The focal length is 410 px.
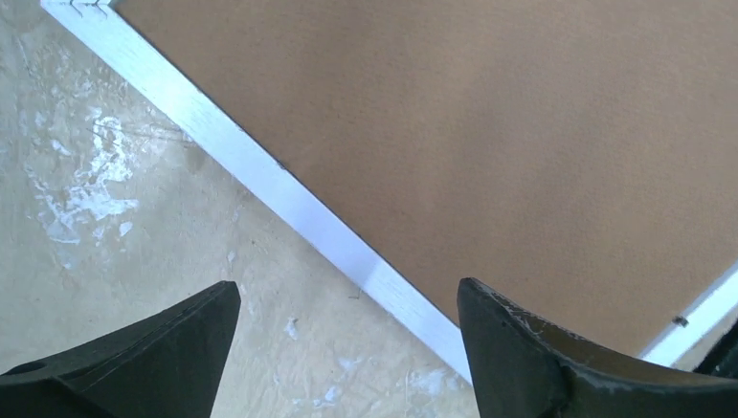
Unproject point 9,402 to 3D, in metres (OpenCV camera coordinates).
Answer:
(-0.047, 0.025, 0.052)

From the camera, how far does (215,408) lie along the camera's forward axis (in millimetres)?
227

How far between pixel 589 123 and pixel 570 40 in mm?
44

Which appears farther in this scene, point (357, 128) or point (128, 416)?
point (357, 128)

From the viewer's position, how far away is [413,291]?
21.3cm

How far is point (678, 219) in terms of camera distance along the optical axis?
0.23 meters

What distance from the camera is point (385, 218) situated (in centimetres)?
20.4

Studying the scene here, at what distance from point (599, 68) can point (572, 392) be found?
0.633 feet

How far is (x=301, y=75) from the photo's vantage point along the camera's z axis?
0.606ft

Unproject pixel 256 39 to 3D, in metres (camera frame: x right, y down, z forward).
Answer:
(-0.049, -0.073, 0.178)

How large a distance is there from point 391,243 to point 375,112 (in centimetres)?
6.4

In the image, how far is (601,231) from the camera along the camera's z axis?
0.740 ft

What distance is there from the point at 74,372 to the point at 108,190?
154 mm

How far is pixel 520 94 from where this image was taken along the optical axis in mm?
206

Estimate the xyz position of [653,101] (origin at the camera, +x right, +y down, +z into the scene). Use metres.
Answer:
(0.151, -0.057, 0.217)

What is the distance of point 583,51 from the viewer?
0.21 m

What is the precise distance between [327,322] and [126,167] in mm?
128

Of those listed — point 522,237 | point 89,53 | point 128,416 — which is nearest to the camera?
point 128,416

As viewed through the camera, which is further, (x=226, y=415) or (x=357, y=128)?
(x=226, y=415)

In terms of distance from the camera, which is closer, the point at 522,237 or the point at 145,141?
the point at 145,141

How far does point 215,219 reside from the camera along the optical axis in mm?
207

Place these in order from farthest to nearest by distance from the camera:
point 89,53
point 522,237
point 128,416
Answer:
1. point 522,237
2. point 89,53
3. point 128,416
